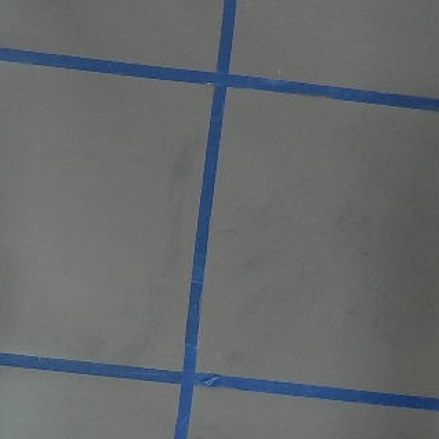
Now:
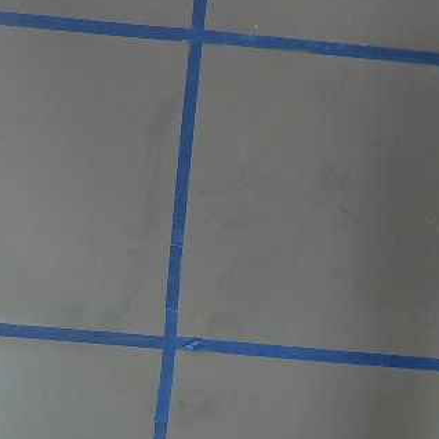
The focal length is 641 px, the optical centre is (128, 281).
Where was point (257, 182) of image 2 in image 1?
[277, 223]
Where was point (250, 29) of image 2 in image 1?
[273, 75]
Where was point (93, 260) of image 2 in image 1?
[115, 295]
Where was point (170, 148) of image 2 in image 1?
[193, 187]
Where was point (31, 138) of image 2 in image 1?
[57, 175]
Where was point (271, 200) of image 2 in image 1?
[290, 241]
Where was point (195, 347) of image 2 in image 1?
[213, 383]
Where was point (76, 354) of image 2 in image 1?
[96, 387]
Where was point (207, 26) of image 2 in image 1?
[232, 71]
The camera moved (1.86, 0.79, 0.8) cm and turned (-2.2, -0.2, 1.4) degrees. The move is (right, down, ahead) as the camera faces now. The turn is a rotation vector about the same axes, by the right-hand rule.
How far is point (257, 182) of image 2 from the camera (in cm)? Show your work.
Match in image 1: (277, 223)
Lens distortion: small
Corrected for the turn = (277, 223) rotated by (2.2, 0.2, -1.4) degrees = (278, 194)
Shift in x = 278 - 257 = 21 px
Pixels from centre = 278 - 128 = 150 px
Depth = (focal length * move right - pixels from centre * move ahead) / shift = (641 * 1.86 - 150 * 0.8) / 21 = (1192.26 - 120) / 21 = 1072.26 / 21 = 51.1 cm
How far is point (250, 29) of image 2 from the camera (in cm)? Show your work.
Match in image 1: (273, 75)
Lens distortion: small
Corrected for the turn = (273, 75) rotated by (2.2, 0.2, -1.4) degrees = (272, 44)
Shift in x = 272 - 250 = 22 px
Pixels from centre = 272 - 128 = 144 px
Depth = (focal length * move right - pixels from centre * move ahead) / shift = (641 * 1.86 - 144 * 0.8) / 22 = (1192.26 - 115.2) / 22 = 1077.06 / 22 = 49.0 cm
